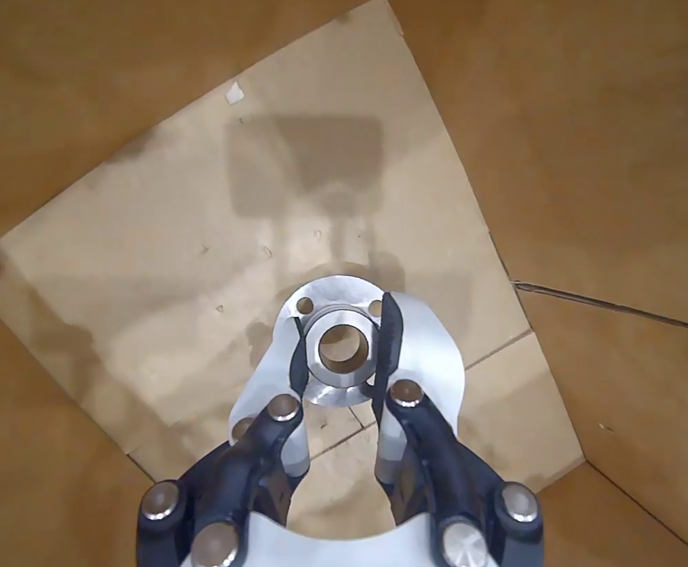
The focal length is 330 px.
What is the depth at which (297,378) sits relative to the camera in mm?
103

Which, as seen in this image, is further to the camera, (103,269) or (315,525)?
(315,525)

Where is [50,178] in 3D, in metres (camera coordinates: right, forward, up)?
(-0.113, 0.130, 0.040)

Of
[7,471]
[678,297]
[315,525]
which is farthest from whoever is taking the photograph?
[315,525]

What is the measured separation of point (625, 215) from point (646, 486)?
0.154 m

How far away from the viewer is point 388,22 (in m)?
0.148

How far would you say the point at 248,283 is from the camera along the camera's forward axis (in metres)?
0.164

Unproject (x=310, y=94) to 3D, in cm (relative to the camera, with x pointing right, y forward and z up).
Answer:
(-1.5, 15.2, 8.3)

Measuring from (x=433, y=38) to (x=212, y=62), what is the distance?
0.268 ft

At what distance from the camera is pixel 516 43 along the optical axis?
0.091 m

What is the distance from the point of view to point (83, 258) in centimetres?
15.3

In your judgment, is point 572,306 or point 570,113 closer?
point 570,113

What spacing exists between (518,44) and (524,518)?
0.383 ft

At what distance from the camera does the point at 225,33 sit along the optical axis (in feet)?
0.366

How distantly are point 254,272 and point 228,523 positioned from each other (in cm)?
11.8

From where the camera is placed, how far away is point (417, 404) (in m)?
0.082

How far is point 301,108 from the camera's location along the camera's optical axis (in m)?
0.153

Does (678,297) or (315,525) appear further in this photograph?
(315,525)

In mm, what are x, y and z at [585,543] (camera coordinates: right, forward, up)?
(135, 169, -146)

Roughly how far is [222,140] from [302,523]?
210 millimetres

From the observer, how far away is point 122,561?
13.7 centimetres

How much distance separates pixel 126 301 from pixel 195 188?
62 millimetres

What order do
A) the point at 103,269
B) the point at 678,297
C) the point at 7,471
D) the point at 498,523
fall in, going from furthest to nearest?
the point at 103,269 > the point at 7,471 > the point at 678,297 > the point at 498,523
